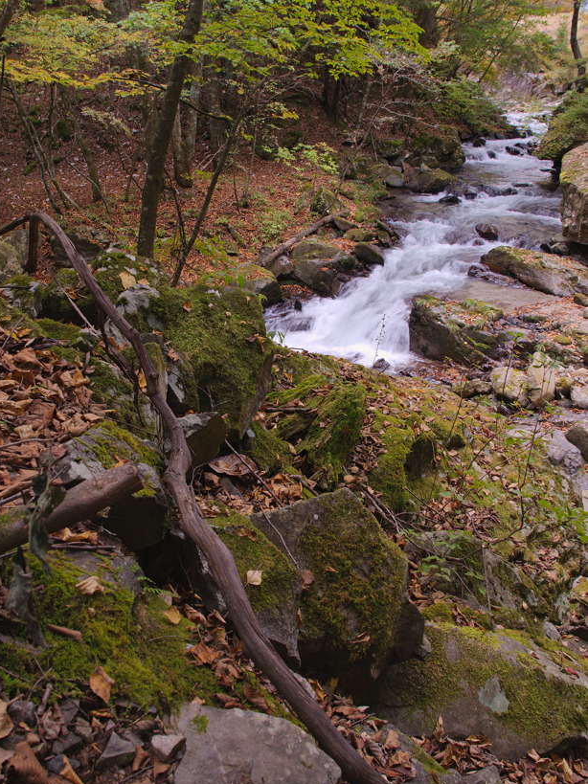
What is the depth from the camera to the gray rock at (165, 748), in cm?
170.0
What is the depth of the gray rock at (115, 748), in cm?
159.8
